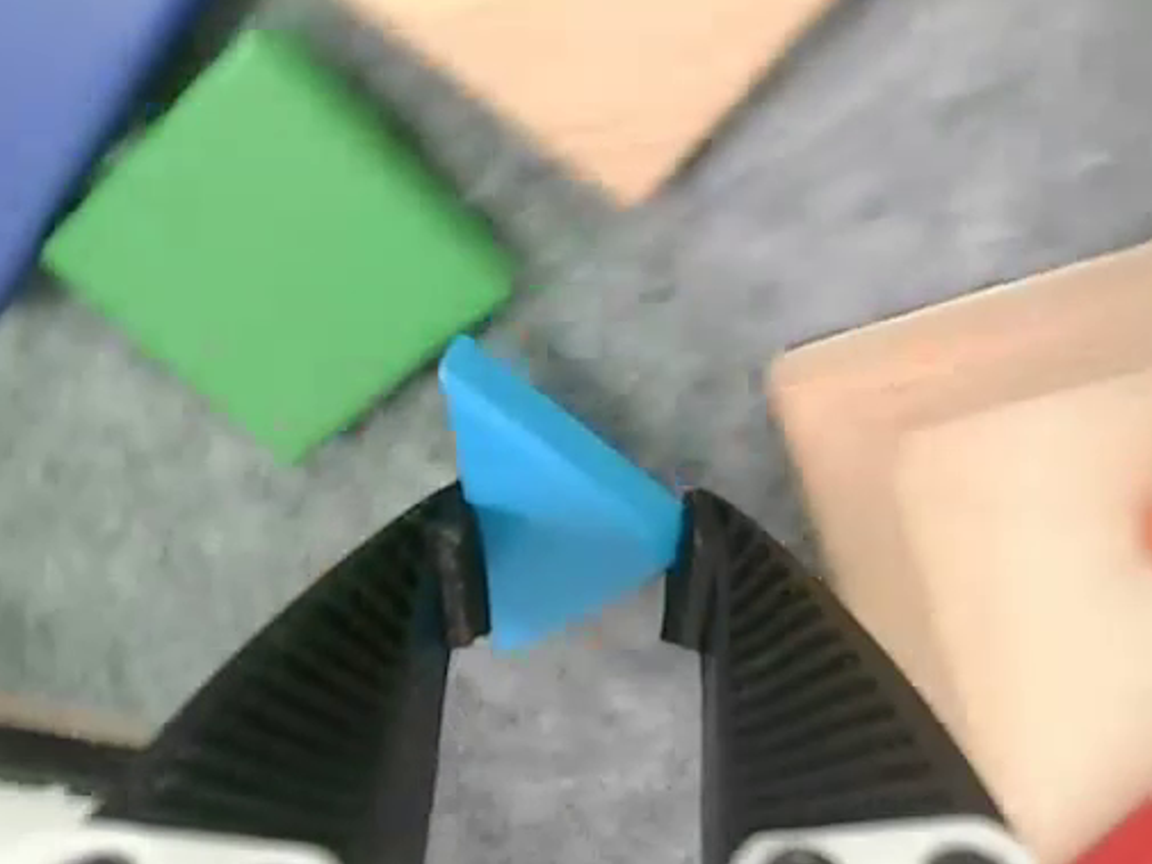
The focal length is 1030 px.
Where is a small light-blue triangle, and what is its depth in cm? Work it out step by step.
Location: (544, 470)
Endpoints: (464, 497), (632, 463)
Size in the image = √((632 − 464)² + (497 − 463)²) = 171 px
True size ≈ 1.9 cm
Distance from the camera = focal length × true size ÷ size in the image = 1030 × 1.9 ÷ 171 = 11.4 cm
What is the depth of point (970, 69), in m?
0.10
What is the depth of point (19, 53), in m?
0.10
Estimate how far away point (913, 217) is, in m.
0.11
